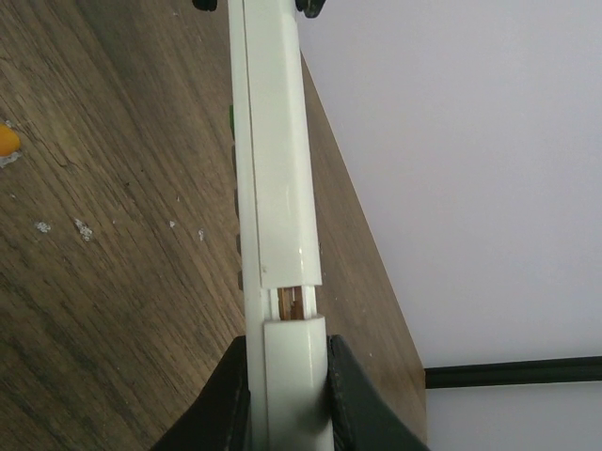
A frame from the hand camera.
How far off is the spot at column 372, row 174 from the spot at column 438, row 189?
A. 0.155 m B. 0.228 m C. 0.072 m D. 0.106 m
D
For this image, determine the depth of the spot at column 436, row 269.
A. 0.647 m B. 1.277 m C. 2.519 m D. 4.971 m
A
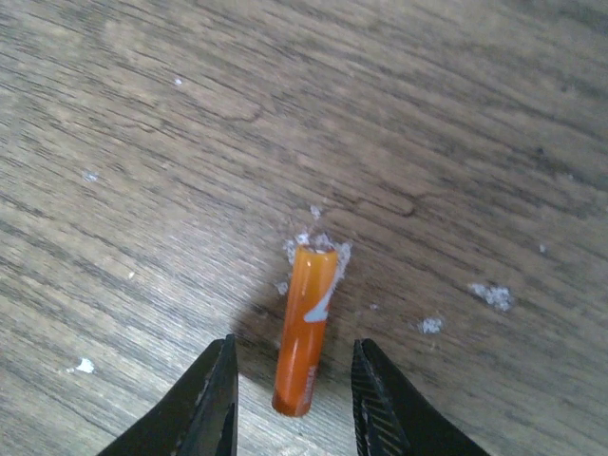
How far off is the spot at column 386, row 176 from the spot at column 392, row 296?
0.030 m
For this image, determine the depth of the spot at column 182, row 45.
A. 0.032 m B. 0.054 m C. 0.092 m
C
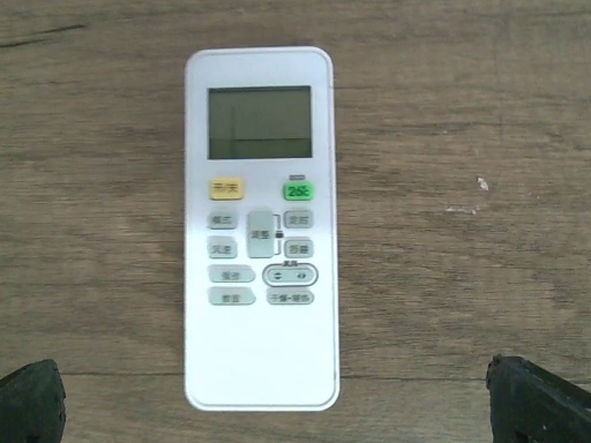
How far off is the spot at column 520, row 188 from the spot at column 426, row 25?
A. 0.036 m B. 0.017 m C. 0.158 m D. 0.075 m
D
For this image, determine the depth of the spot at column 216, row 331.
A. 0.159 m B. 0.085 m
A
